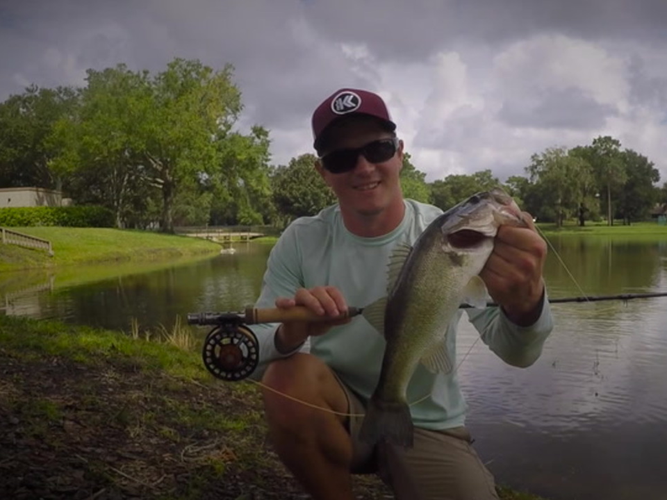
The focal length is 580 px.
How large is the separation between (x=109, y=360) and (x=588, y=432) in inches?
231

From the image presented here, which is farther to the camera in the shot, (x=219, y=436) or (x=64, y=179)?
(x=64, y=179)

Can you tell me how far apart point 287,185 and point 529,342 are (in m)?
63.7

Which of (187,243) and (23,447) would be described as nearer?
(23,447)

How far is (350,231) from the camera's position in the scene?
3.16 metres

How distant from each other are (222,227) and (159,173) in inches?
1049

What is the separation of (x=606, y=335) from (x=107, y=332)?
967 centimetres

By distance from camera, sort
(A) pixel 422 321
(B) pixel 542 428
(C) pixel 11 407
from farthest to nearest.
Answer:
(B) pixel 542 428
(C) pixel 11 407
(A) pixel 422 321

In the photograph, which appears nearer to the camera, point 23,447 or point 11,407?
point 23,447

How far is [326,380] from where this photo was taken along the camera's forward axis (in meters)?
2.89

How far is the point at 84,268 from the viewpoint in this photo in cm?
2976

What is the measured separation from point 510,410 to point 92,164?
50006mm

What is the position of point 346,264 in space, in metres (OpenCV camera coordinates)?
(0.07, 0.08, 3.11)

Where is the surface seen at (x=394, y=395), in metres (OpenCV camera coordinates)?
(0.27, 0.63, 2.50)

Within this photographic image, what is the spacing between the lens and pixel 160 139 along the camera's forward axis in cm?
4682

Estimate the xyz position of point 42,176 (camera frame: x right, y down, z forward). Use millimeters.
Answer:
(-28440, -7228, 57331)

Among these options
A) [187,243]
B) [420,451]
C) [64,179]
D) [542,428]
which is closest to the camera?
[420,451]

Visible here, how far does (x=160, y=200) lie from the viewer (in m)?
67.4

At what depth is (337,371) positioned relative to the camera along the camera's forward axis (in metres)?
3.11

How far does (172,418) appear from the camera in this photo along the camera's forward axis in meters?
5.15

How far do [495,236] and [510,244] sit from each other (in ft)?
0.22

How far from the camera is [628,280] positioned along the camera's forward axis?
19852mm

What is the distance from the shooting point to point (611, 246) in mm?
41959
